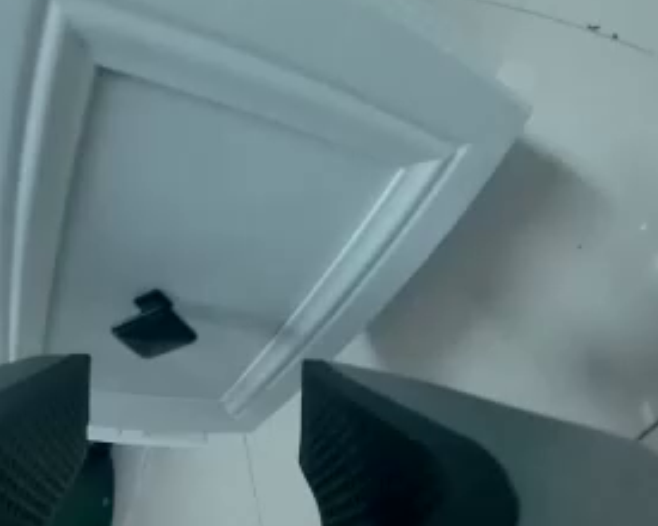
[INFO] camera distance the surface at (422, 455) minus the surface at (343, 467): -2.4 cm
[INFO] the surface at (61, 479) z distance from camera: 7.2 cm
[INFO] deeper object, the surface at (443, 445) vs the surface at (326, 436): the surface at (326, 436)
